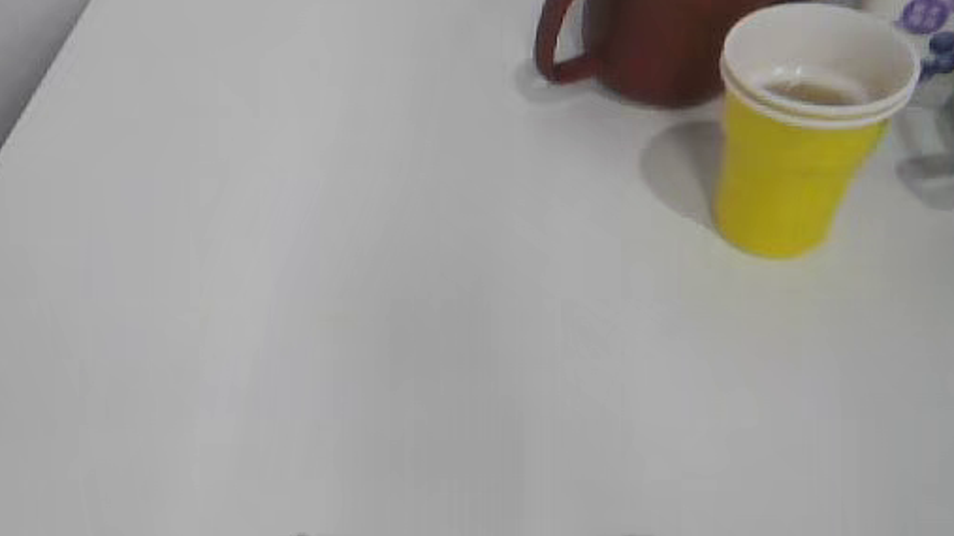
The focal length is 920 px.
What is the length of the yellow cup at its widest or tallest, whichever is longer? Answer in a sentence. From one end to the other, the yellow cup is roughly 99 mm.
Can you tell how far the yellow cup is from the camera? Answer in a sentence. The yellow cup appears at a camera distance of 351 mm.
